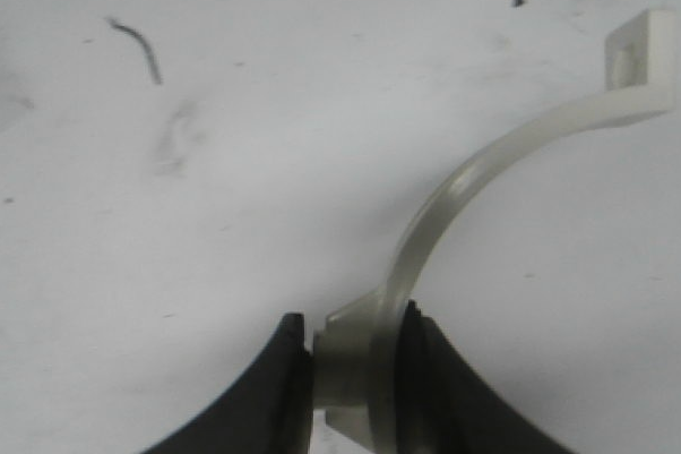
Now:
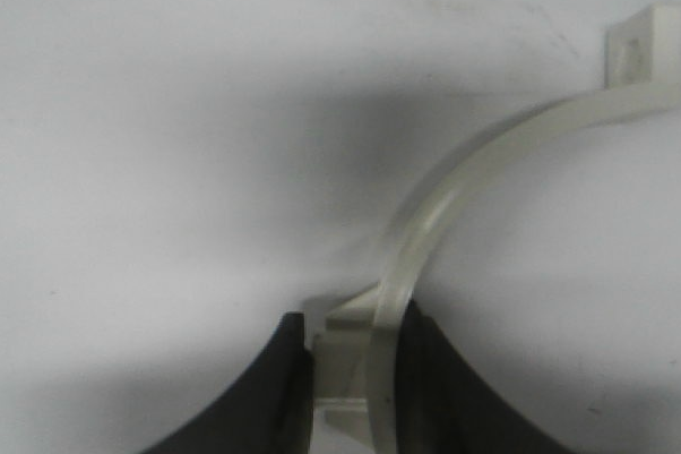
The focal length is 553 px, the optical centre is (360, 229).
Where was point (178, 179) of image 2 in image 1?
[363, 223]
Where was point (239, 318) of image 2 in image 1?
[420, 292]
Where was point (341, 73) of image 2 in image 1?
[434, 137]
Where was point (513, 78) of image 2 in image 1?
[531, 109]
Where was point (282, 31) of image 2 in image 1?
[395, 125]
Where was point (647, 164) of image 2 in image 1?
[627, 131]
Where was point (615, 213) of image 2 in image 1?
[619, 164]
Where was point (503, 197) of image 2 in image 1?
[550, 176]
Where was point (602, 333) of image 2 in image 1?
[638, 237]
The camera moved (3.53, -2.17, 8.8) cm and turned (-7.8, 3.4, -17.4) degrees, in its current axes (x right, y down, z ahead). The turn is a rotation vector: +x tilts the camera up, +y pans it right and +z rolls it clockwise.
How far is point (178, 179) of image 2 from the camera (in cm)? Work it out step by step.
Match in image 1: (363, 223)
Lens distortion: small
Without the rotation = (363, 223) rotated by (7.8, -3.4, 17.4) degrees = (344, 144)
Shift in x = 344 - 178 = 166 px
Pixels from centre = 344 - 360 = -16 px
Depth = (focal length * move right - pixels from centre * move ahead) / shift = (553 * 3.53 - (-16) * 8.8) / 166 = (1952.09 - (-140.8)) / 166 = 2092.89 / 166 = 12.6 cm
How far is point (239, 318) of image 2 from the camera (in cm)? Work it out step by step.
Match in image 1: (420, 292)
Lens distortion: small
Without the rotation = (420, 292) rotated by (7.8, -3.4, 17.4) degrees = (377, 227)
Shift in x = 377 - 239 = 138 px
Pixels from centre = 377 - 360 = 17 px
Depth = (focal length * move right - pixels from centre * move ahead) / shift = (553 * 3.53 - 17 * 8.8) / 138 = (1952.09 - 149.6) / 138 = 1802.49 / 138 = 13.1 cm
